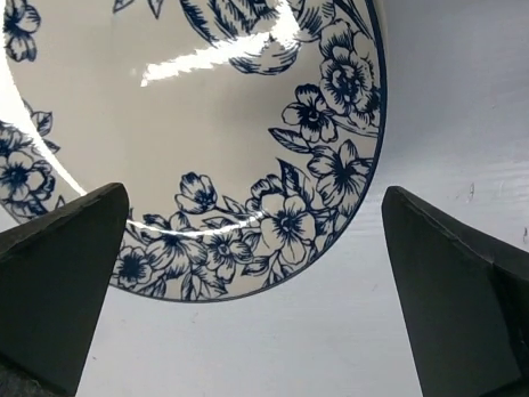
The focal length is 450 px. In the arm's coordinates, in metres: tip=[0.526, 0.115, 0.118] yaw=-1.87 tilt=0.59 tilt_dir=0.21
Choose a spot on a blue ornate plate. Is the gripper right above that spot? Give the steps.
Blue ornate plate: at (162, 32)
Going straight down, the gripper lands at: (291, 145)
Error right in the image ≈ -0.058 m
Error up in the image ≈ 0.045 m
Image right, in the arm's axes = (cos(yaw), sin(yaw)) = (cos(-1.87), sin(-1.87)) = (-0.295, -0.956)
Image up, in the arm's axes = (-sin(yaw), cos(yaw)) = (0.956, -0.295)
Move = error right × image right + error up × image up = -0.058 × (-0.295, -0.956) + 0.045 × (0.956, -0.295) = (0.060, 0.042) m
Goal = tip + move = (0.526, 0.115) + (0.060, 0.042) = (0.586, 0.157) m
Length of the move = √(0.060² + 0.042²) = 0.073 m
Lined up (within 0.02 m)? 0.073 ≥ 0.02, so no
